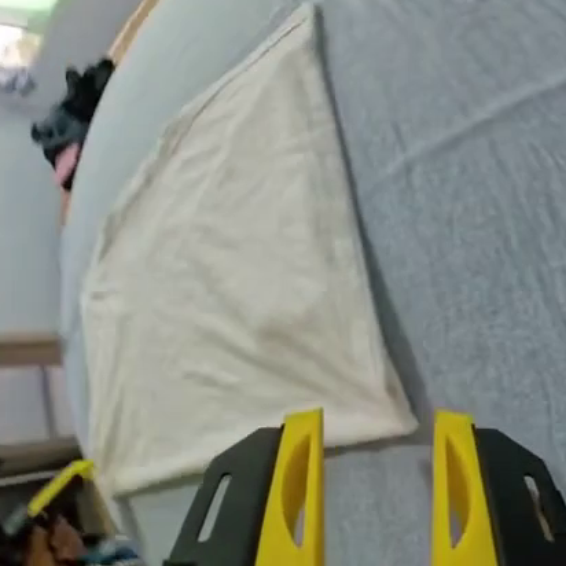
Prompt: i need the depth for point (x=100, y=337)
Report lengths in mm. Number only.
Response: 867

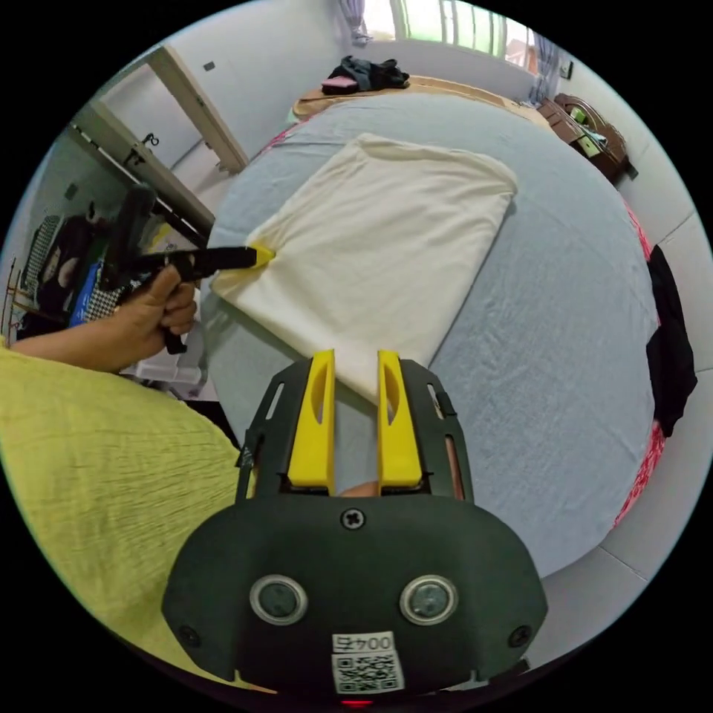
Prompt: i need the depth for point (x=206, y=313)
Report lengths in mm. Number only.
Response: 359

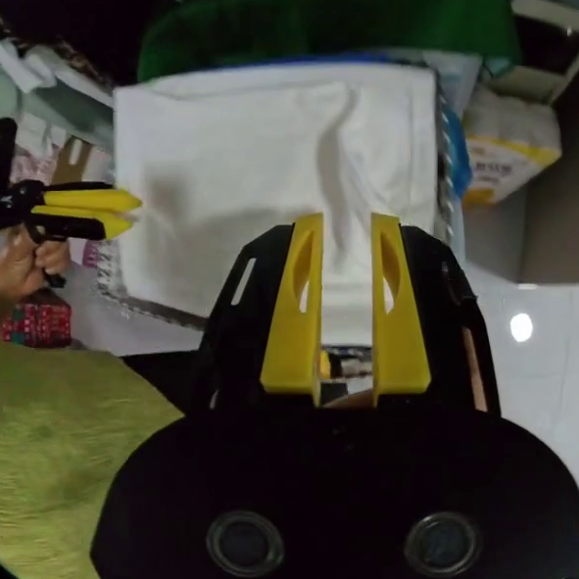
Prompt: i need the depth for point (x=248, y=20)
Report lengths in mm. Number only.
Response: 287

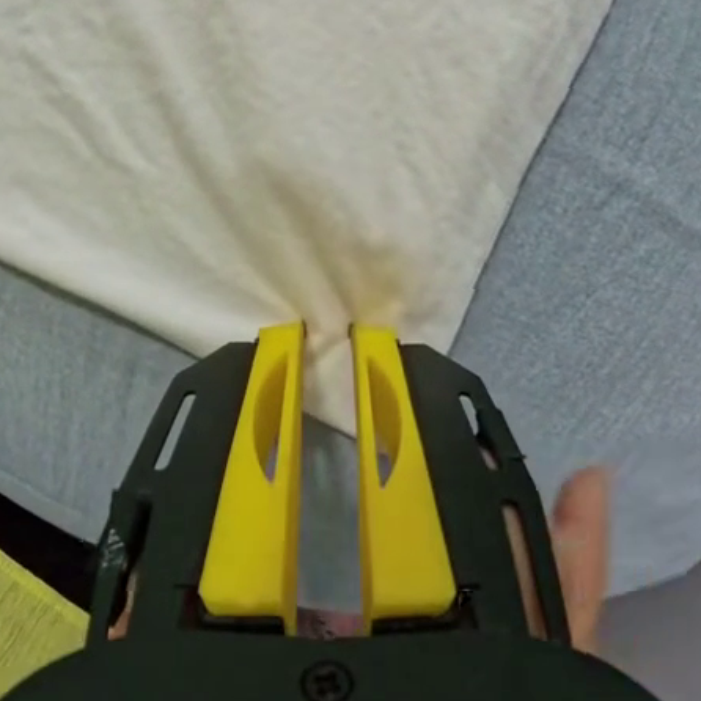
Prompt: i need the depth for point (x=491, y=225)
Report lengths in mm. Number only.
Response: 239

